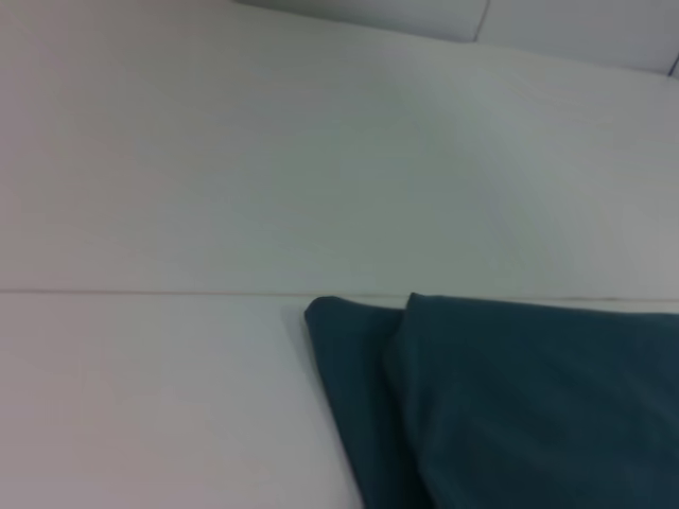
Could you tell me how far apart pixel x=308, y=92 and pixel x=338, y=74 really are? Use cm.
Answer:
I get 8.2 cm.
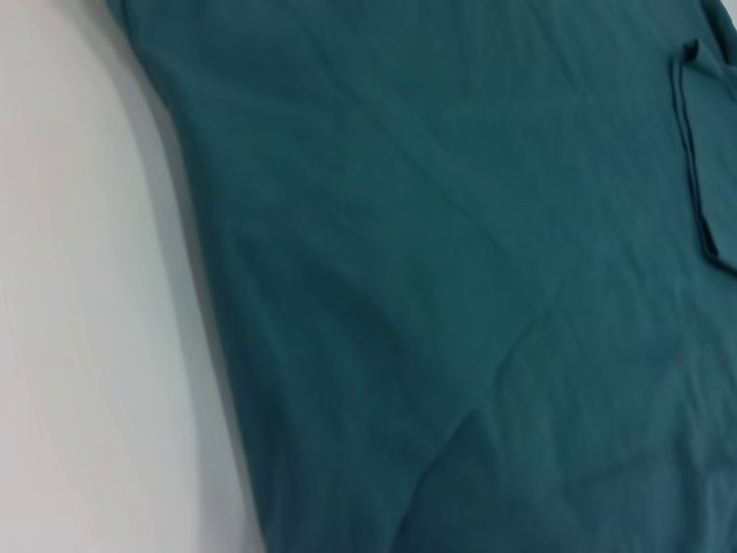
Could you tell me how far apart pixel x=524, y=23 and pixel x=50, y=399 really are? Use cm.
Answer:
I get 31.7 cm.
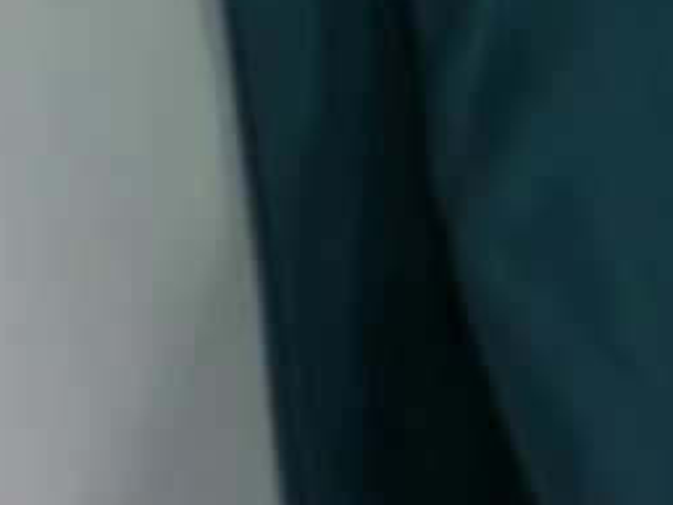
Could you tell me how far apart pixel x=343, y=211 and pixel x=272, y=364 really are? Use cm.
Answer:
I get 3.0 cm.
